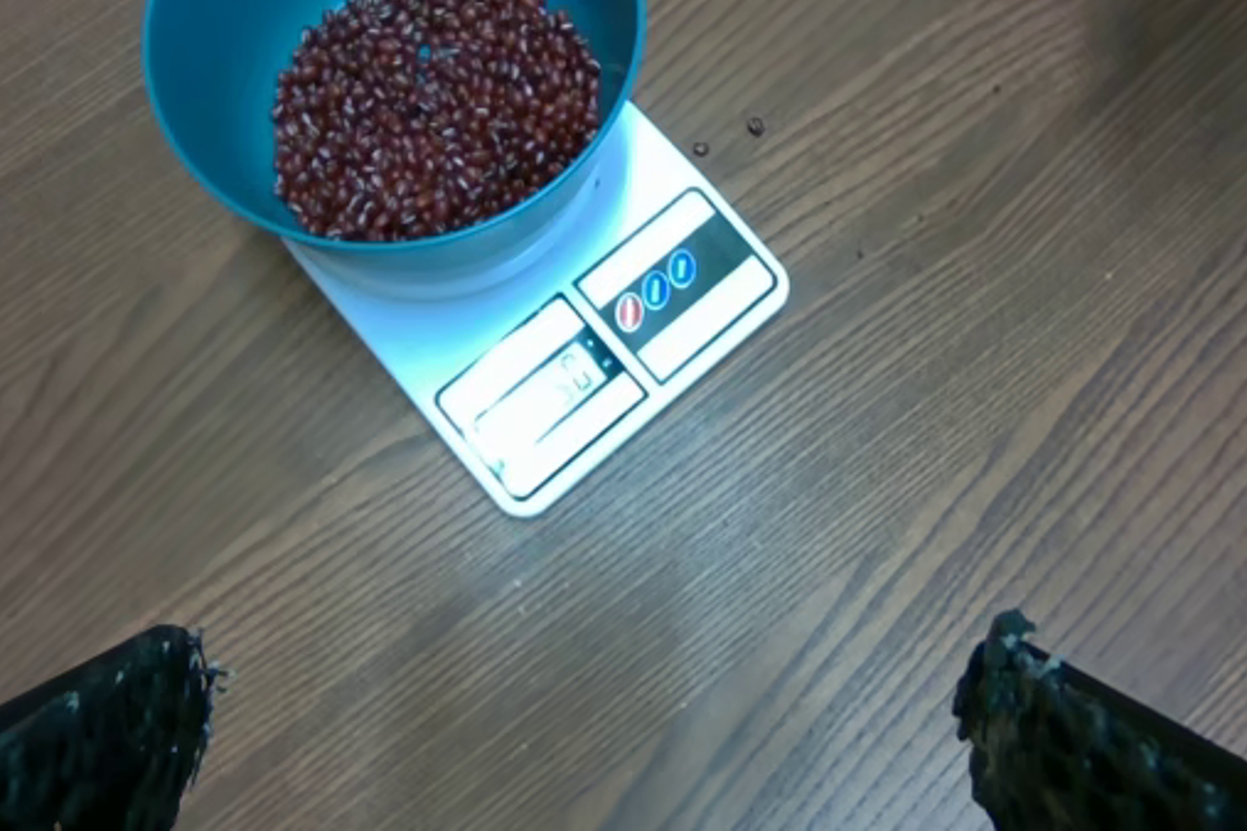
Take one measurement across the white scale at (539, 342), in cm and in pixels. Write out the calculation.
Physical span ≈ 15.2 cm
Opposite edges: (404, 387), (683, 158)
Span in the image = √((683 - 404)² + (387 - 158)²) = 361 px
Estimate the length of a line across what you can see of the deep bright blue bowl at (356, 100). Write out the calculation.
Physical span ≈ 16.0 cm
Opposite edges: (151, 100), (625, 100)
Span in the image = 625 - 151 = 474 px
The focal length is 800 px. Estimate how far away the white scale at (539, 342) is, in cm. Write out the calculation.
Depth = focal length · physical span / span in the image = 800 · 15.2 / 361 = 33.7 cm
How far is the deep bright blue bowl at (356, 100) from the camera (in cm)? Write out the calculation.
Depth = focal length · physical span / span in the image = 800 · 16.0 / 474 = 27.0 cm
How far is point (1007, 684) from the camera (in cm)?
9.0
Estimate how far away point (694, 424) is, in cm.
33.8
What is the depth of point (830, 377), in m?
0.342
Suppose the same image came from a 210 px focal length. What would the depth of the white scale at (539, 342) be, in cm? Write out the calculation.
Depth = focal length · physical span / span in the image = 210 · 15.2 / 361 = 8.8 cm
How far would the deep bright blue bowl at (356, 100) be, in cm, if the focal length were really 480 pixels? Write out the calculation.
Depth = focal length · physical span / span in the image = 480 · 16.0 / 474 = 16.2 cm
